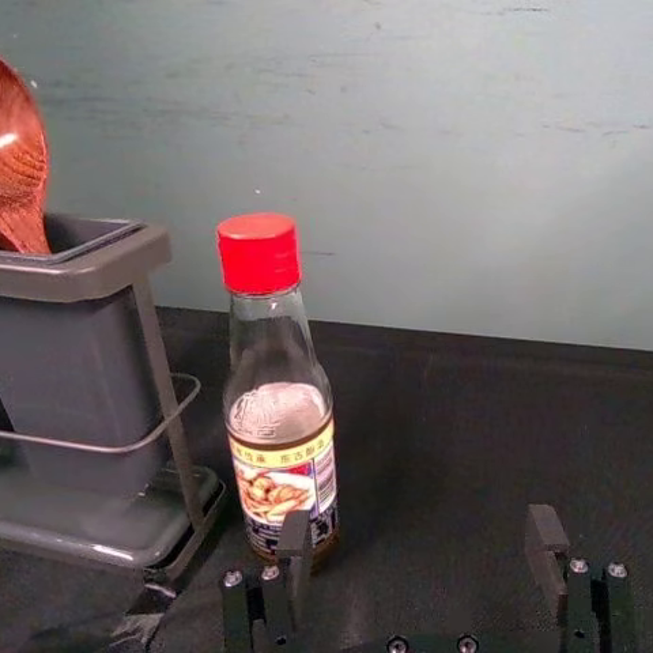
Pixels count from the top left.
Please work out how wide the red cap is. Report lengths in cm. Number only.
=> 2.8
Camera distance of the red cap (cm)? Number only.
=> 19.6
